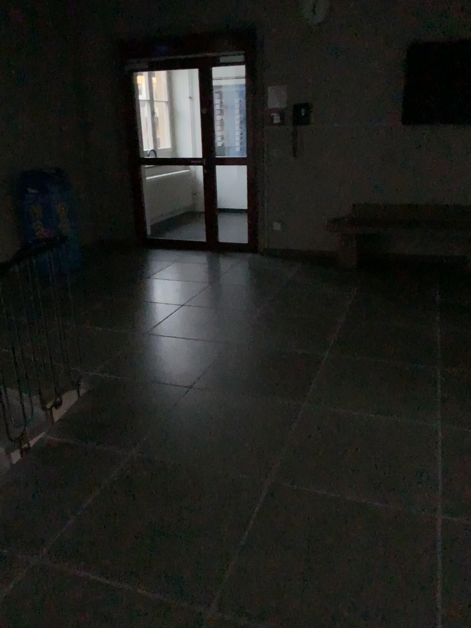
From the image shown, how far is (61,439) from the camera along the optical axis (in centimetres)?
261

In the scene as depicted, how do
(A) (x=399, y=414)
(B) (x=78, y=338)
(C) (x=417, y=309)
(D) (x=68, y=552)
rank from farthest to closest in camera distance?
1. (C) (x=417, y=309)
2. (B) (x=78, y=338)
3. (A) (x=399, y=414)
4. (D) (x=68, y=552)

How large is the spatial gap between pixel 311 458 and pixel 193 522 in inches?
25.3

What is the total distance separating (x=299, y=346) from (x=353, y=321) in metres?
0.62

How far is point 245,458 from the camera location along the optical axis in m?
2.40

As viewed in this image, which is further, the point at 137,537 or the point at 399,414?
the point at 399,414

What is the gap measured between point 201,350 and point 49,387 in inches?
39.8

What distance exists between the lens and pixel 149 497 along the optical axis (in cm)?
217

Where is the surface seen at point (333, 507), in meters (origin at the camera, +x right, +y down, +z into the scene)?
(0.40, 0.80, 2.08)

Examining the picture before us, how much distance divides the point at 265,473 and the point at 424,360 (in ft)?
4.95

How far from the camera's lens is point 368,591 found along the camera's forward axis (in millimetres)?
1703

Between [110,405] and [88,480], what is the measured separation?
0.67 m

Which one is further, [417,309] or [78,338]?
[417,309]

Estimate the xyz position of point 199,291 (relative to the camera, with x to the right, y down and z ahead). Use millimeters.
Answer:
(-329, -140, 4781)

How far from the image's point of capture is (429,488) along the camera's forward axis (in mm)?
2180

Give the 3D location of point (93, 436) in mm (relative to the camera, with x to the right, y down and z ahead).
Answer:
(-713, 654, 2623)

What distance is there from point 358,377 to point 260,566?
1534mm

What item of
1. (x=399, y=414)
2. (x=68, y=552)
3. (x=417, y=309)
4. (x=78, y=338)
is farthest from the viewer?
(x=417, y=309)

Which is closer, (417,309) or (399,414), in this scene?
(399,414)

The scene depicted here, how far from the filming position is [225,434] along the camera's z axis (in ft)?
8.52

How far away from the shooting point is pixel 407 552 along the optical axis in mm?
1858

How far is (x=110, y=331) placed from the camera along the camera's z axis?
396cm

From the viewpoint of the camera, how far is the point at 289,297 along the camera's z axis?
4574 millimetres
